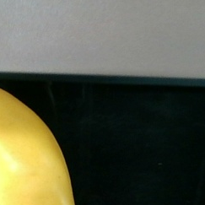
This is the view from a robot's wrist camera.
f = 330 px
Prompt: Could you work out the distance between pixel (x=56, y=146) and the long curved yellow banana at (x=16, y=171)?
Response: 2.1 centimeters

Prompt: In terms of depth, which comes first from the camera: pixel (x=102, y=2) or the long curved yellow banana at (x=16, y=171)?
1. pixel (x=102, y=2) 2. the long curved yellow banana at (x=16, y=171)
Response: 2

Prompt: between pixel (x=112, y=186) and pixel (x=18, y=109) which is further from camera
1. pixel (x=18, y=109) 2. pixel (x=112, y=186)
Response: 2

Prompt: I'd like to know which is nearer the camera: pixel (x=56, y=146) or pixel (x=99, y=17).
1. pixel (x=99, y=17) 2. pixel (x=56, y=146)
Response: 2

Prompt: How far from pixel (x=18, y=109) is pixel (x=99, y=17)?
1. 14.7 centimeters 2. 4.4 centimeters 3. 8.1 centimeters 4. 26.9 centimeters
Response: 1

Prompt: Need depth of pixel (x=101, y=197) from the camera.
1. 238.5 centimeters 2. 58.8 centimeters 3. 29.2 centimeters 4. 118.4 centimeters
Response: 3

Prompt: Range to pixel (x=195, y=101)?
1. 28.8 centimeters 2. 10.3 centimeters 3. 17.2 centimeters
Response: 1

